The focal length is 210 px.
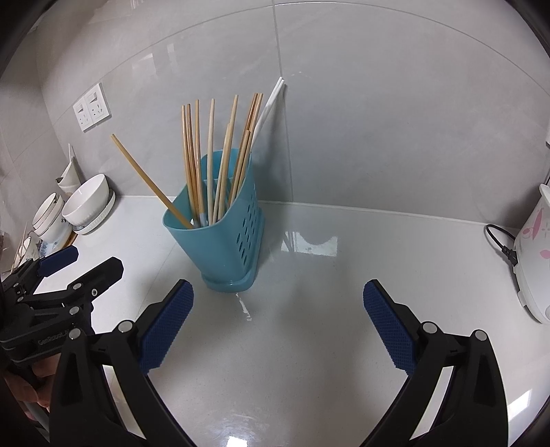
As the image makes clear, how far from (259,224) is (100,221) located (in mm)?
460

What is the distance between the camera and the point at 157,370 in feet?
0.656

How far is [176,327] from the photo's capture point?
81mm

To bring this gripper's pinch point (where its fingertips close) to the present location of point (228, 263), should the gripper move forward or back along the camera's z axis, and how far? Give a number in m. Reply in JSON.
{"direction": "forward", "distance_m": 0.110}

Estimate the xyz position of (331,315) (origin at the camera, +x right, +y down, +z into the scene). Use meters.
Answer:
(0.066, 0.117, 0.246)

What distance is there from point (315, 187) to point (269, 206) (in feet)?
0.311

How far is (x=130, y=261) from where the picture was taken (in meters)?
0.336

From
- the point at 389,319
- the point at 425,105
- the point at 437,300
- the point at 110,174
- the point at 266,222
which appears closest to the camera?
the point at 389,319

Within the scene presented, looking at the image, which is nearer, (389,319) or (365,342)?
(389,319)

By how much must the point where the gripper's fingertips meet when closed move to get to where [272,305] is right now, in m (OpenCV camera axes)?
(-0.010, 0.071, 0.136)

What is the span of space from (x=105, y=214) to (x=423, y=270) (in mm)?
721

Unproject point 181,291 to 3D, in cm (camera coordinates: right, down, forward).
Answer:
(-4.8, 3.3, 9.1)

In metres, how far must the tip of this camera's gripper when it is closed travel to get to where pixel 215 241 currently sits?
0.101

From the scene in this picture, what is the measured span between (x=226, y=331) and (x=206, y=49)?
39.2cm

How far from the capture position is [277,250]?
328mm

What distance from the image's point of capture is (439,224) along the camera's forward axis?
32.0cm

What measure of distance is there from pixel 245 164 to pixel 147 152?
0.290m

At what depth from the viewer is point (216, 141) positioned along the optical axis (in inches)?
13.07

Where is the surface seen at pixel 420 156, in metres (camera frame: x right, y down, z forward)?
(0.219, -0.104, 0.264)

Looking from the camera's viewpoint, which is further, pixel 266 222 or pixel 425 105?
pixel 266 222

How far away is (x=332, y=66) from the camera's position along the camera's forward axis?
21.0 centimetres

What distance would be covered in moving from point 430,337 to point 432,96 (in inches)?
11.73

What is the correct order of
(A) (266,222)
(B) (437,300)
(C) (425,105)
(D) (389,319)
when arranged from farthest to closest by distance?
(A) (266,222) → (B) (437,300) → (C) (425,105) → (D) (389,319)

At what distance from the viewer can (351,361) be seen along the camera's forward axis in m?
0.201

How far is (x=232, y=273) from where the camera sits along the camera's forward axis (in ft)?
0.845

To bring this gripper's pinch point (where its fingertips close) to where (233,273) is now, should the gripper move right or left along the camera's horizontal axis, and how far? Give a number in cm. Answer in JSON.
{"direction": "left", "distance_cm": 5.9}
